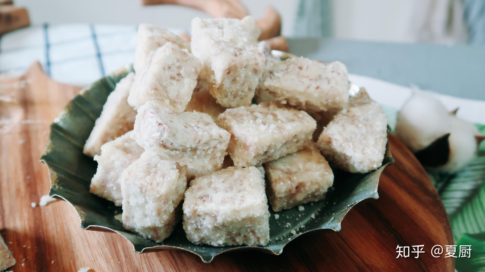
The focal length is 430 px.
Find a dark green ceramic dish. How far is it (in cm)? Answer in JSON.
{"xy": [103, 211], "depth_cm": 20.6}
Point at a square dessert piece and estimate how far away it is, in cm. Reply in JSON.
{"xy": [265, 132], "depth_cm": 19.6}
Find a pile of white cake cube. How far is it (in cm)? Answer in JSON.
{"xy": [226, 135], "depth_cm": 18.8}
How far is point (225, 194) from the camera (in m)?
0.187
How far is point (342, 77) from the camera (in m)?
0.218
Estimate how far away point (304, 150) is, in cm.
21.9
